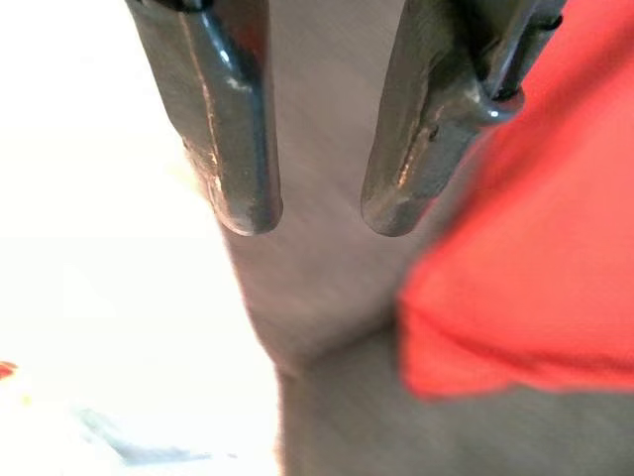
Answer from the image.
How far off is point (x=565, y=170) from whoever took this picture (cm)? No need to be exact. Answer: approximately 27 centimeters
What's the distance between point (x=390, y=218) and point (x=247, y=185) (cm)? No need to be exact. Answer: approximately 4 centimeters
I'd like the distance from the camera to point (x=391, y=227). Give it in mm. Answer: approximately 95 millimeters
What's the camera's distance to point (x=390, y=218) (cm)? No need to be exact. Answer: approximately 9 centimeters
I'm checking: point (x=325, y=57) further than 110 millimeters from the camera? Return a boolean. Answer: true
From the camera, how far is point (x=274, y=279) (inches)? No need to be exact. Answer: approximately 15 inches
